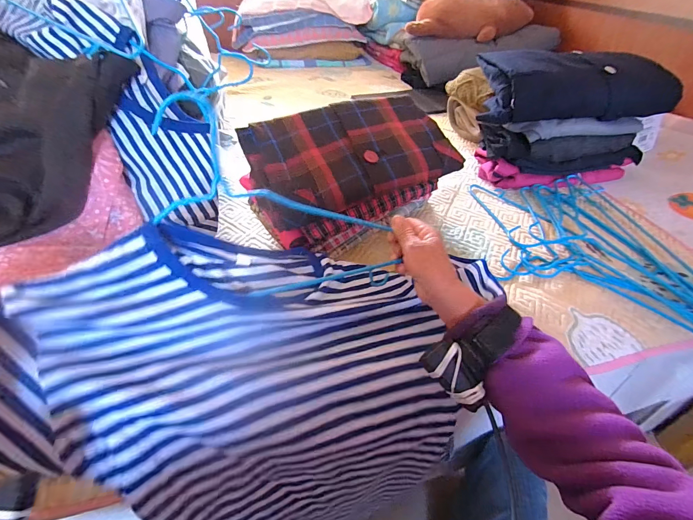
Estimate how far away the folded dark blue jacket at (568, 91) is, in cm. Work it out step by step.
Opposite edges: (490, 88), (680, 80)
Physical size: about 40.0 cm
Apparent size = sqrt((680 - 490)^2 + (88 - 80)^2) = 190 px
Focal length: about 340 px
Distance from the camera = focal length * physical size / apparent size = 340 * 40.0 / 190 = 71.6 cm
